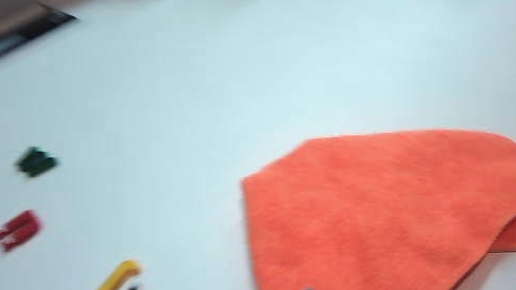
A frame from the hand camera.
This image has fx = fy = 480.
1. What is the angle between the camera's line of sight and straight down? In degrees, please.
47°
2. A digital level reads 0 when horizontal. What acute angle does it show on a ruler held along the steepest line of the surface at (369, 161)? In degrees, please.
3°
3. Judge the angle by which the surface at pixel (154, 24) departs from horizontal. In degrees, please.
0°
